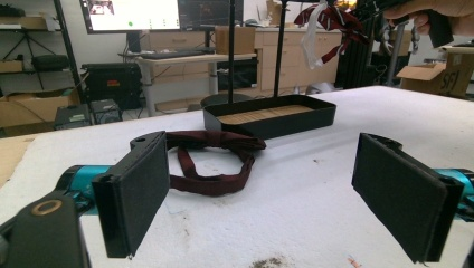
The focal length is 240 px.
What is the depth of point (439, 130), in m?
0.370
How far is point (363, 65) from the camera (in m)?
2.238
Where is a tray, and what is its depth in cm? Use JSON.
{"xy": [264, 124], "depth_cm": 32.3}
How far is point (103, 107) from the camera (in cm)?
157.7
